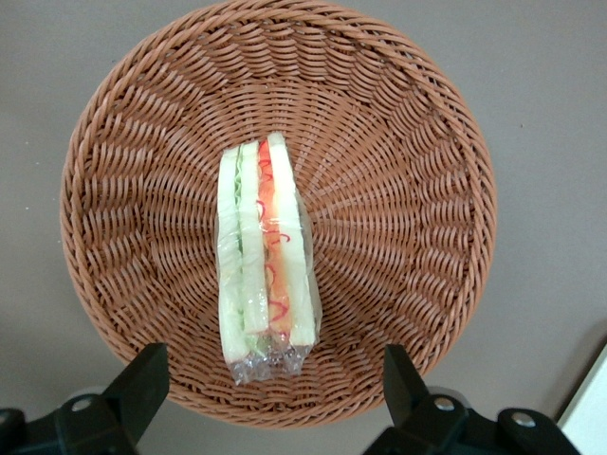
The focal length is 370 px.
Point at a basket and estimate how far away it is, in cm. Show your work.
Position in the image: (455, 190)
Edges: (61, 214), (495, 214)
Apparent span = 495 − 61 = 434 px
Real span ≈ 28.9 cm
Distance = focal length × real span ÷ apparent span = 370 × 28.9 ÷ 434 = 24.6 cm
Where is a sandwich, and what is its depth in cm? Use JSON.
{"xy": [264, 257], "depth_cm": 20.0}
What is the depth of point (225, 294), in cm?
19.4
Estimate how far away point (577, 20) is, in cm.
27.5
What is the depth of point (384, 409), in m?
0.326
